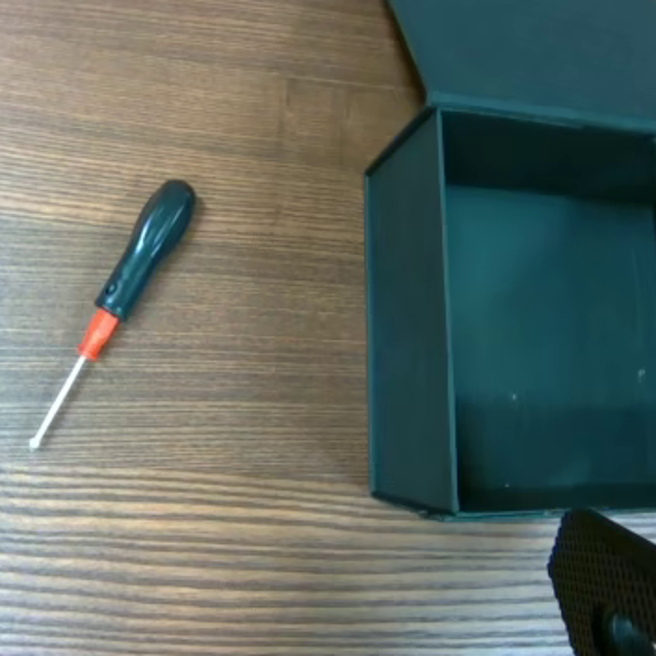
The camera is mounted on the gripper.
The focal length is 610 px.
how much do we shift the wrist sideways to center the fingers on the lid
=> 0.163 meters to the right.
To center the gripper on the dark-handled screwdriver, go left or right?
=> Left.
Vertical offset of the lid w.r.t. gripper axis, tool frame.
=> 0.060 meters up.
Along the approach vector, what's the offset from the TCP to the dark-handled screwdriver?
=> 0.216 meters.
